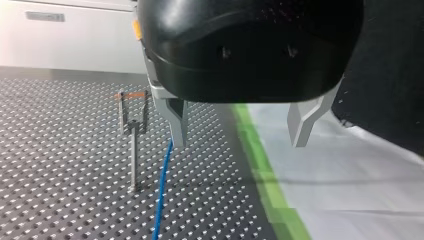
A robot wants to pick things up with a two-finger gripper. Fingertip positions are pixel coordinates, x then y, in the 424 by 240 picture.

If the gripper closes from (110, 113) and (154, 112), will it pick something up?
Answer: Yes

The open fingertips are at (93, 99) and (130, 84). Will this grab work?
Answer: No

